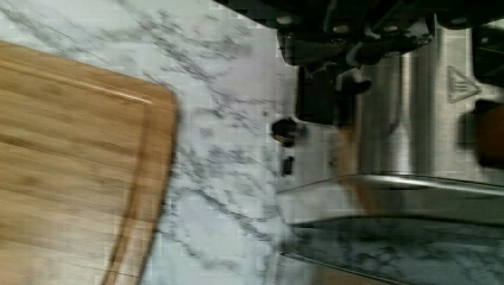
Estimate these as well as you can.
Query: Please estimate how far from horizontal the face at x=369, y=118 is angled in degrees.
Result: 54
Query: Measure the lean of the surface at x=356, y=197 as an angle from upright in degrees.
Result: 27
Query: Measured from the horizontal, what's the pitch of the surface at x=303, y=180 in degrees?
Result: 87
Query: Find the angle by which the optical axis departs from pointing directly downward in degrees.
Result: 18
